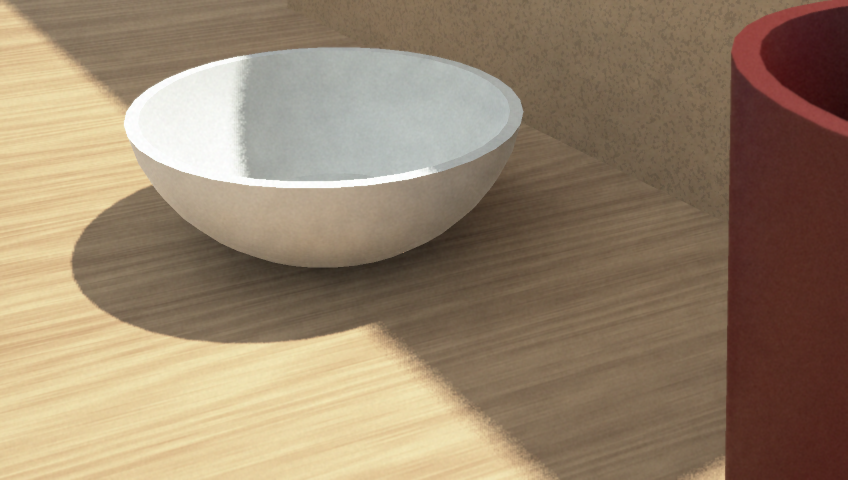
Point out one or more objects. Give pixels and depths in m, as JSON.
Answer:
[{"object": "bowl", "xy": [325, 140], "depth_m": 0.269}]

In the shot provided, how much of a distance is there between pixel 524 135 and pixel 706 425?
0.138 meters

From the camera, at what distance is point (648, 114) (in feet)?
0.861

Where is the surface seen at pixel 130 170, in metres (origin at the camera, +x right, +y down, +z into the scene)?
(-0.080, -0.019, 0.276)

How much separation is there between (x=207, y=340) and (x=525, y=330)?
0.064 meters

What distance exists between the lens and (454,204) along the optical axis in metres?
0.210

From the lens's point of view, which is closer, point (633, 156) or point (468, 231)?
point (468, 231)

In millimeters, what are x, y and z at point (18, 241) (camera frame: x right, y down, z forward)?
(-96, 0, 240)

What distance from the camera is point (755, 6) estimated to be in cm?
22.6

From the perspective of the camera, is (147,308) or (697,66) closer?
(147,308)

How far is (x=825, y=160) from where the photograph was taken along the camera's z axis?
0.305 feet

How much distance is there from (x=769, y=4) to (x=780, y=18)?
10.7 cm

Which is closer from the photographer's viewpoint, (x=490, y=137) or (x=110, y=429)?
(x=110, y=429)

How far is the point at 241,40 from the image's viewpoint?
384 mm

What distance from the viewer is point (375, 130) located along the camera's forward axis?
10.60 inches

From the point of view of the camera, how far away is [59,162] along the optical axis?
0.281 m

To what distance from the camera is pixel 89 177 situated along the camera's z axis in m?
0.272

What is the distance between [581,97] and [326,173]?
0.075 metres
